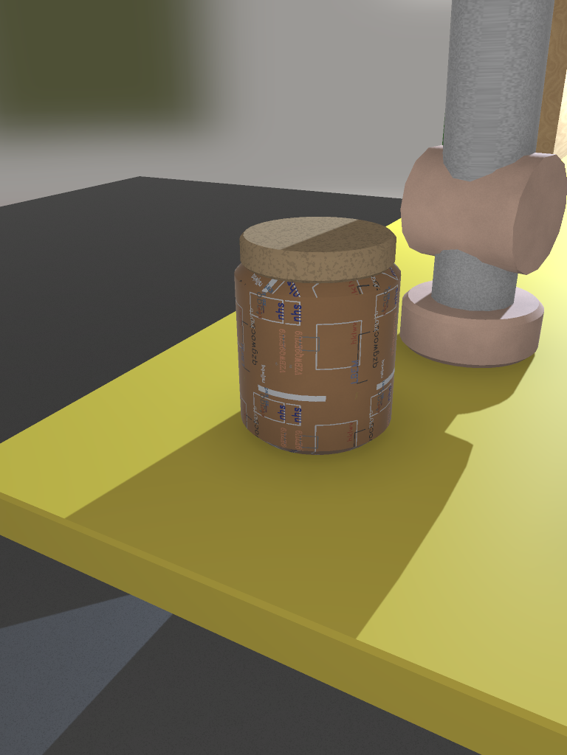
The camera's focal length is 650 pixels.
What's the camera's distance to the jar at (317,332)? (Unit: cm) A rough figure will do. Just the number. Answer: 31
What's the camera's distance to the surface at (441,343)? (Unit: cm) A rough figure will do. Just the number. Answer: 44
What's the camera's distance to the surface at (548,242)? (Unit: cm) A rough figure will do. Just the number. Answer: 43
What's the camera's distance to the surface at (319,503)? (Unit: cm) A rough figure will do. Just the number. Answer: 31
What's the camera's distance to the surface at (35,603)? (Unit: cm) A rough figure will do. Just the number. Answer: 129
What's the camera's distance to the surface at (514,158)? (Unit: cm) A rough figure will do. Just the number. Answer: 40
